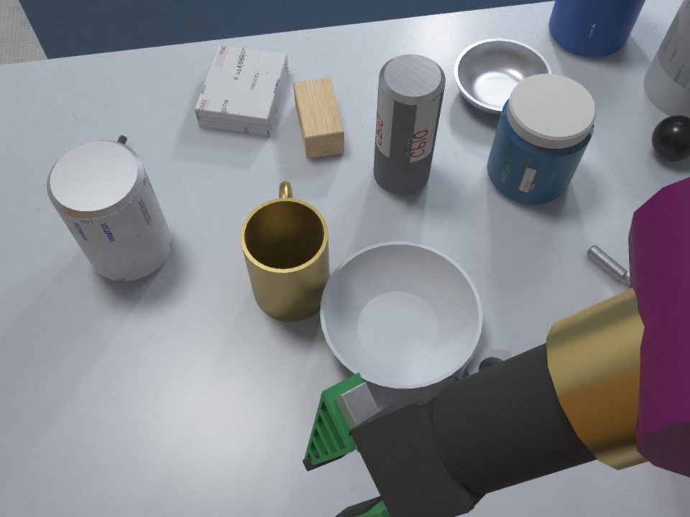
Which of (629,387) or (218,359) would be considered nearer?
(629,387)

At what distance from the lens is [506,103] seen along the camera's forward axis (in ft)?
2.052

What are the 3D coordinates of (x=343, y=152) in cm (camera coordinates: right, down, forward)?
(-0.1, -10.2, 69.6)

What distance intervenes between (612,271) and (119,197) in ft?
1.357

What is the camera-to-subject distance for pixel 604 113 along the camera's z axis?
2.371ft

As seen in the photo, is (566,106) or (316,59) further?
(316,59)

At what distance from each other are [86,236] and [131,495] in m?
0.200

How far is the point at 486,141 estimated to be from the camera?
0.705 meters

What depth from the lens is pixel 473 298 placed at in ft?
1.911

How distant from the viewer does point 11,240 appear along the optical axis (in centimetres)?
64.9

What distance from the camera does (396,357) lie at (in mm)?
590

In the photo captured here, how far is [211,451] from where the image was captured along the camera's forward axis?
0.557m

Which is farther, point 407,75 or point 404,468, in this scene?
point 407,75

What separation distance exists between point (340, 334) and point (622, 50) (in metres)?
0.448

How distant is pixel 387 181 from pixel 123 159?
0.232m

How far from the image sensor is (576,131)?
1.927 feet

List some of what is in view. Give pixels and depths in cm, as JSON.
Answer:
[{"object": "ball", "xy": [672, 138], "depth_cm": 66.2}, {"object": "can", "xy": [111, 209], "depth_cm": 53.7}]

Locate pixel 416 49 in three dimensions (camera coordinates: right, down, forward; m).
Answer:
(0.076, -0.222, 0.765)
